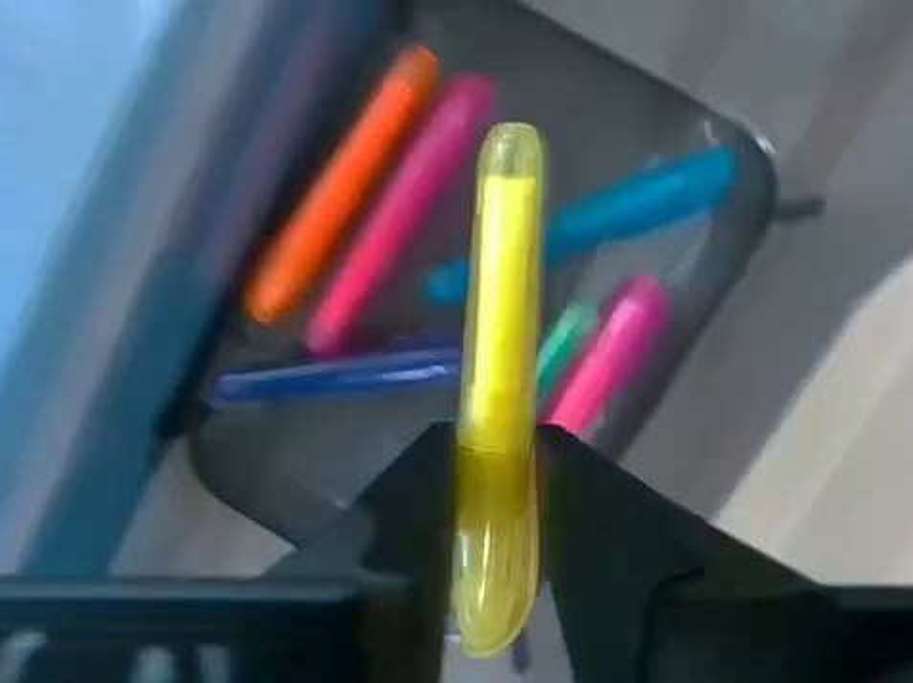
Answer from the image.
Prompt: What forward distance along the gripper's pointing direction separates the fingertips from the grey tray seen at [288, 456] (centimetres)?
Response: 7.0

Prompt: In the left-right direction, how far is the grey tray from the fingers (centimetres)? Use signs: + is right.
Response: -5.9

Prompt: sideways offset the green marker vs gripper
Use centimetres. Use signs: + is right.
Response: 2.5

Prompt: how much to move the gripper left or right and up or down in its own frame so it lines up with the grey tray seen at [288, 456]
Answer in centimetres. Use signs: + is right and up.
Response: (-5.9, -3.9)

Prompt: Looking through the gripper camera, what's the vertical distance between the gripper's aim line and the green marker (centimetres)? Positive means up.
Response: 0.6

